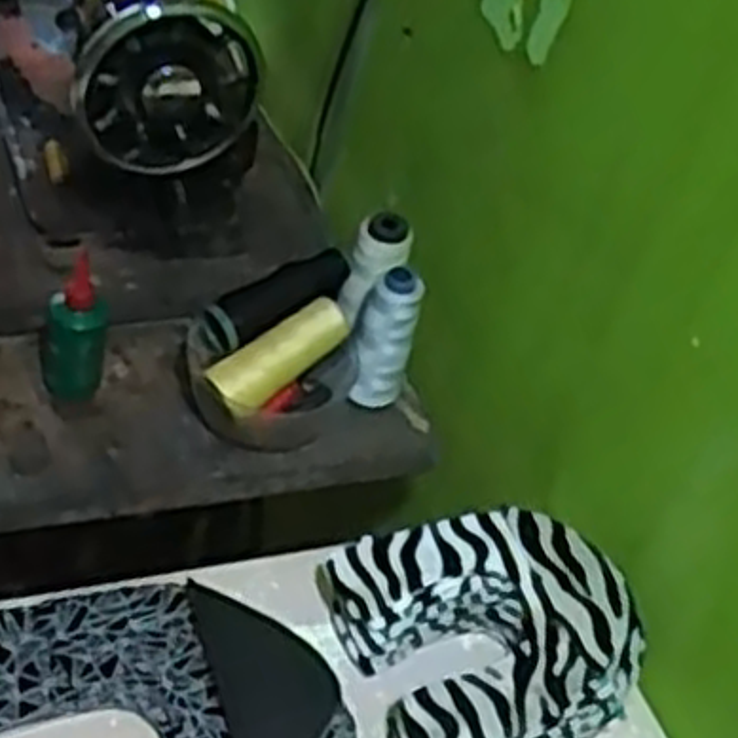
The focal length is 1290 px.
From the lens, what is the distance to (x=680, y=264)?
0.777 meters

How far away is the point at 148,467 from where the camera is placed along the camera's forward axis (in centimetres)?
91.5

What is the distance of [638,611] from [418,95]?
0.465 meters

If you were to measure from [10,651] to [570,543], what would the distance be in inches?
13.60

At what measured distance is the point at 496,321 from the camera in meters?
0.957

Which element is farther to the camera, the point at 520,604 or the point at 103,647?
the point at 520,604

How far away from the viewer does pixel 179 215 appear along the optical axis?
1.017 metres

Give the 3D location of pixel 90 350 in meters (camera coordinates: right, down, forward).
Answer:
(-0.200, -0.014, 0.910)

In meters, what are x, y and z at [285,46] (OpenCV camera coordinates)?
(-0.086, -0.324, 1.308)

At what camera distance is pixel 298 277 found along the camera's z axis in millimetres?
942

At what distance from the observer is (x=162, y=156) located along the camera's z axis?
96.1cm

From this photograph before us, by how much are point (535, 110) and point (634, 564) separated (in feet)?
1.031

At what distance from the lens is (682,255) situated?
2.547 ft

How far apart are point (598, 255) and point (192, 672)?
37.0 cm

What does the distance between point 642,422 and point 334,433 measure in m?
0.224

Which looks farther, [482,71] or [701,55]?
[482,71]

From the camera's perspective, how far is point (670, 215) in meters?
0.784

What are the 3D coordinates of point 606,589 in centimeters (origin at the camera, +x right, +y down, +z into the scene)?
(14.1, 13.3, 79.0)

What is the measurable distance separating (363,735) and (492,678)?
3.30 inches

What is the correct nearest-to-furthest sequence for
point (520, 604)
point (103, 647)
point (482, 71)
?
point (103, 647) < point (520, 604) < point (482, 71)

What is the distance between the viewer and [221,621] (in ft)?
2.434

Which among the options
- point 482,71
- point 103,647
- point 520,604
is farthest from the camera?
point 482,71
